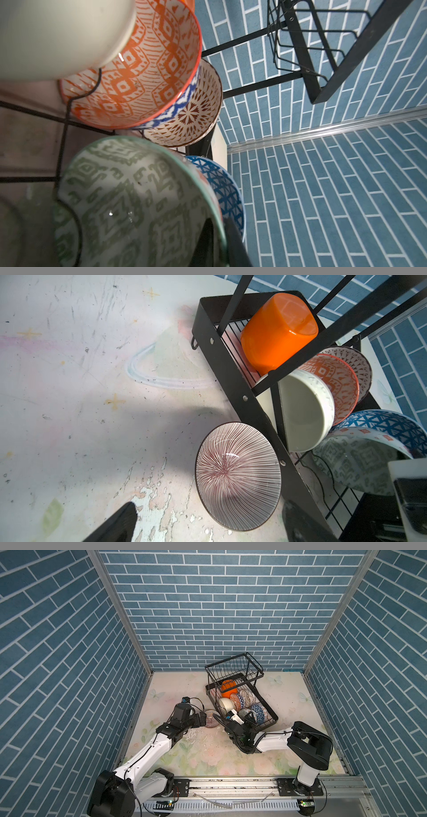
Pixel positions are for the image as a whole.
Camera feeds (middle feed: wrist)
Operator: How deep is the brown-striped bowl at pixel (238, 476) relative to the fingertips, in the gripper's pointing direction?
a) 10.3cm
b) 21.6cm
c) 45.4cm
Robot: a) 10.3cm
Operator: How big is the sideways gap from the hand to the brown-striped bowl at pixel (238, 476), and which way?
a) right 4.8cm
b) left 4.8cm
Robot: a) right 4.8cm
